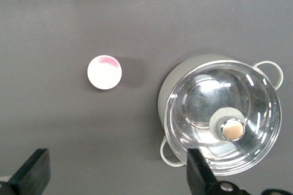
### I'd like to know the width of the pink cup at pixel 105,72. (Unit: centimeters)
To grasp the pink cup at pixel 105,72, the gripper must open about 8.5 cm.

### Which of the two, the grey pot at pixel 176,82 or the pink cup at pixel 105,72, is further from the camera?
In terms of distance to the camera, between the grey pot at pixel 176,82 and the pink cup at pixel 105,72 the larger belongs to the pink cup.

